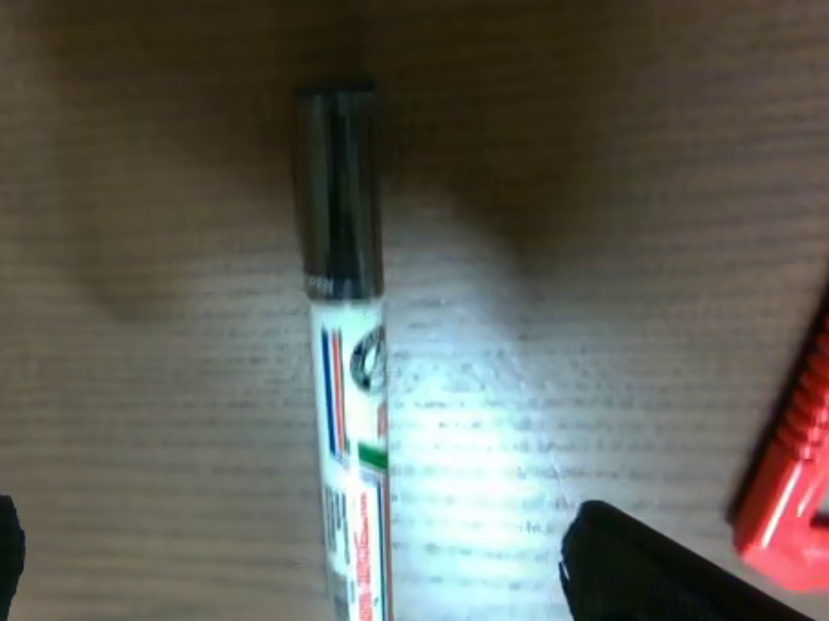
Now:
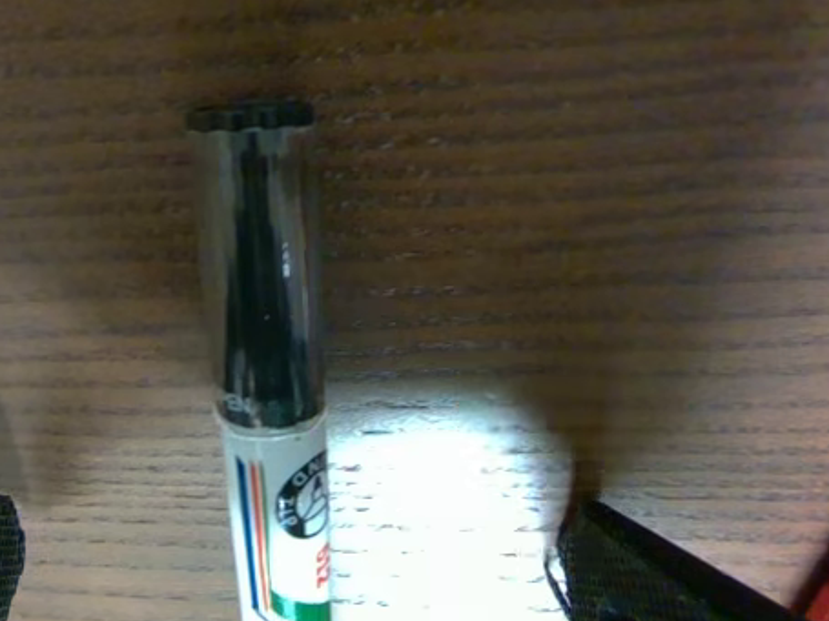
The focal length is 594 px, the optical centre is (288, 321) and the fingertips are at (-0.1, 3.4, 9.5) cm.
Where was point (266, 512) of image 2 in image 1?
[343, 370]
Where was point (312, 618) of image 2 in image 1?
[372, 460]
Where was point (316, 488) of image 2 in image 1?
[378, 352]
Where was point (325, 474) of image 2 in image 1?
[382, 342]
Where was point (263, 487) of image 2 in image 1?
[340, 349]
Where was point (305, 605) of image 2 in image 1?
[367, 449]
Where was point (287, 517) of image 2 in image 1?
[357, 373]
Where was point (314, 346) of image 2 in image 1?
[377, 241]
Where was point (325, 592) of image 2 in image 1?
[383, 441]
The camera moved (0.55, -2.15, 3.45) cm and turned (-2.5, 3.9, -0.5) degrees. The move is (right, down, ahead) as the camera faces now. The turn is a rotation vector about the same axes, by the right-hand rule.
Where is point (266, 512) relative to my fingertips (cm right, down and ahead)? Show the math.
Match in image 1: (343, 370)
Lens distortion: small
Corrected for the turn = (343, 370) rotated by (2.5, -3.9, 0.5) degrees = (302, 344)
Shift in y = 344 - 512 = -168 px
Pixels from centre = 344 - 321 = 23 px
Depth = (focal length * move down - pixels from centre * move ahead) / shift = (594 * (-2.15) - 23 * 3.45) / (-168) = (-1277.1 - 79.35) / (-168) = -1356.45 / (-168) = 8.1 cm
Right of the camera = (x - centre x) * depth / focal length = (266 - 288) * 8.1 / 594 = -0.3 cm
Down from the camera = (y - centre y) * depth / focal length = (512 - 321) * 8.1 / 594 = 2.6 cm
From the fingertips = (right, down, depth) - fingertips = (-0.3, 2.6, 8.1) - (-0.1, 3.4, 9.5) = (-0.2, -0.8, -1.4) cm
Between the fingers? maybe
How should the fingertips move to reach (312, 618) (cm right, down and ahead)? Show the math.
Match in image 1: (372, 460)
Lens distortion: small
Corrected for the turn = (372, 460) rotated by (2.5, -3.9, 0.5) degrees = (329, 433)
Shift in y = 433 - 618 = -185 px
Pixels from centre = 433 - 321 = 112 px
Depth = (focal length * move down - pixels from centre * move ahead) / shift = (594 * (-2.15) - 112 * 3.45) / (-185) = (-1277.1 - 386.4) / (-185) = -1663.5 / (-185) = 9.0 cm
Right of the camera = (x - centre x) * depth / focal length = (312 - 288) * 9.0 / 594 = 0.4 cm
Down from the camera = (y - centre y) * depth / focal length = (618 - 321) * 9.0 / 594 = 4.5 cm
From the fingertips = (right, down, depth) - fingertips = (0.4, 4.5, 9.0) - (-0.1, 3.4, 9.5) = (0.5, 1.1, -0.5) cm
Between the fingers? yes
